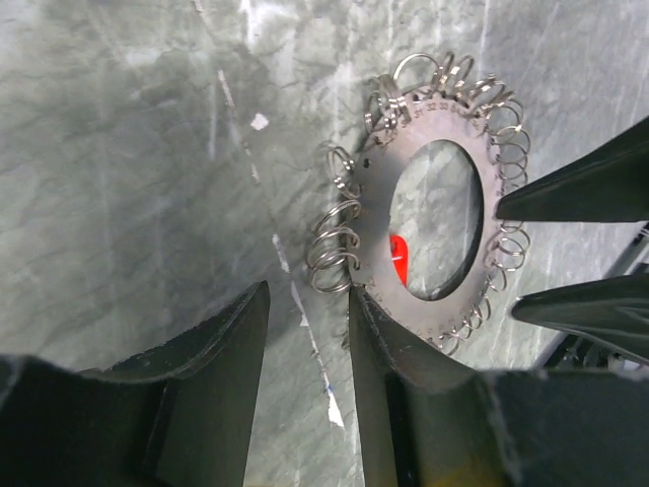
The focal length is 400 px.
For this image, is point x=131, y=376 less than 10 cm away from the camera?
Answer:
yes
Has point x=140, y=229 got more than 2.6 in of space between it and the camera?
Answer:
yes
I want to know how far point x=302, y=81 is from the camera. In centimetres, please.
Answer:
15.4 cm
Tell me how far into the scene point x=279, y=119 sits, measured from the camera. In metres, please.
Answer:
0.150 m
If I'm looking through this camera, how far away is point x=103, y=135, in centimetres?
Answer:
11.6 cm
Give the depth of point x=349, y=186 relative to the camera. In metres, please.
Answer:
0.176 m
